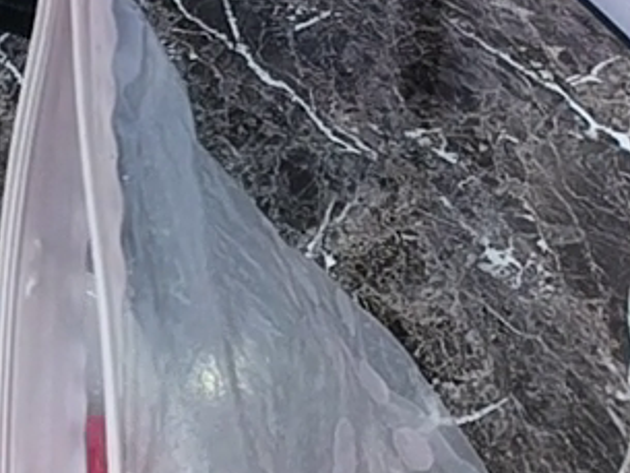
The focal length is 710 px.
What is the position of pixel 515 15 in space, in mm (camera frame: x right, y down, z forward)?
(184, -192, 599)

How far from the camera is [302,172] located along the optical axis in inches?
19.35

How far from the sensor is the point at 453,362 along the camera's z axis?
41.5 cm

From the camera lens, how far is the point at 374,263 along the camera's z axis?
45.3cm

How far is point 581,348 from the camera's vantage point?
422 mm

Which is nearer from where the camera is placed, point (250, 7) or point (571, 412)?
point (571, 412)

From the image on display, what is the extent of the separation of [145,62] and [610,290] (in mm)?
390

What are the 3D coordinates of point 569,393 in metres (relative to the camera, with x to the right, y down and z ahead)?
(0.156, 0.094, 0.406)

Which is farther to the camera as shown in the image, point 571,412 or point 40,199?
point 571,412

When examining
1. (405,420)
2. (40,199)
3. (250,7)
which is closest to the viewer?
(40,199)

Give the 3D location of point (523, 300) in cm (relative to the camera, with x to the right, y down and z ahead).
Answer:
(13.4, 4.1, 44.0)

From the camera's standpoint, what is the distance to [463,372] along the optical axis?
0.412 meters

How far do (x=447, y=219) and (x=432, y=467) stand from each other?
17.3 centimetres

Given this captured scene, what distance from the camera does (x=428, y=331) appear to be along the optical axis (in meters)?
0.426

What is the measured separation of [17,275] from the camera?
106mm

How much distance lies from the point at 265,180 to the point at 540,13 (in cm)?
31.3

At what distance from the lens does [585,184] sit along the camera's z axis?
0.494 metres

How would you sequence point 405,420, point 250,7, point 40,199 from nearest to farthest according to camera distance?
1. point 40,199
2. point 405,420
3. point 250,7

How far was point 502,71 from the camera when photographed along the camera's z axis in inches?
21.95

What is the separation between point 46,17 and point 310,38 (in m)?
0.473

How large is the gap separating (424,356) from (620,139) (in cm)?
24.8

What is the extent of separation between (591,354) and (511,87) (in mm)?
228

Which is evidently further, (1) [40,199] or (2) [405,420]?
(2) [405,420]
